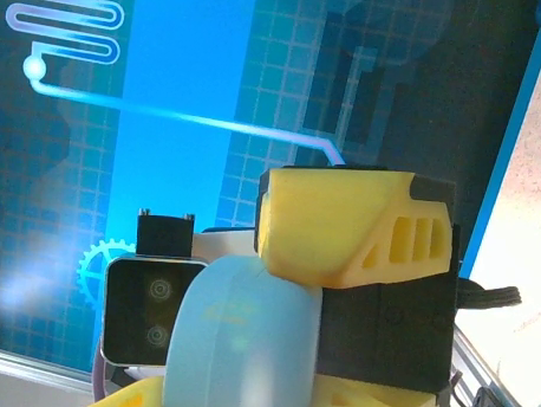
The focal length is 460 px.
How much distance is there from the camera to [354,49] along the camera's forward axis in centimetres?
73.3

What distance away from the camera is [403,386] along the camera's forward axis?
157 mm

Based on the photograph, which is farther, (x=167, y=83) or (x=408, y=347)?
(x=167, y=83)

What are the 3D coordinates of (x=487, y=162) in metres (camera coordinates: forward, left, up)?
(0.752, -0.337, 0.062)

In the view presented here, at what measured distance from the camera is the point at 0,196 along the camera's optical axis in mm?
810

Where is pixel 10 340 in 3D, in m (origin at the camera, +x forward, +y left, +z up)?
(0.863, 0.518, -0.271)

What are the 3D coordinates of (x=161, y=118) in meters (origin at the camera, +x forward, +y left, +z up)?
(0.767, 0.182, 0.140)

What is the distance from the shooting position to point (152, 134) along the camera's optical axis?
0.773 meters

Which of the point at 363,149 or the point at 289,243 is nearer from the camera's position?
the point at 289,243

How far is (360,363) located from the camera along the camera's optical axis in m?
0.161

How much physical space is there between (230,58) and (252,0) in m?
0.091

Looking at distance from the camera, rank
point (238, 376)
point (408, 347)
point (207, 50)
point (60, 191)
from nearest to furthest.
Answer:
point (238, 376) → point (408, 347) → point (207, 50) → point (60, 191)

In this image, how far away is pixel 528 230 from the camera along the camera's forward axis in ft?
1.918

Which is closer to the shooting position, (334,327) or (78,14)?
(334,327)

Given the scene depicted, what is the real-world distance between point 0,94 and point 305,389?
87.2 centimetres

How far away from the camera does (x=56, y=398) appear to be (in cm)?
293.0

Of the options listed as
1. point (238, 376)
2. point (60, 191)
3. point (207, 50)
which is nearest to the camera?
point (238, 376)

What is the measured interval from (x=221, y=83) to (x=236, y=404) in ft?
2.362

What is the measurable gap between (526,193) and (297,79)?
1.186 feet

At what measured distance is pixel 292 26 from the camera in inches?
28.86

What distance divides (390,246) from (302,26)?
0.688 m

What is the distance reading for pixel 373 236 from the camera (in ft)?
0.317

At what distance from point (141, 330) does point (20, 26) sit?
0.770 m
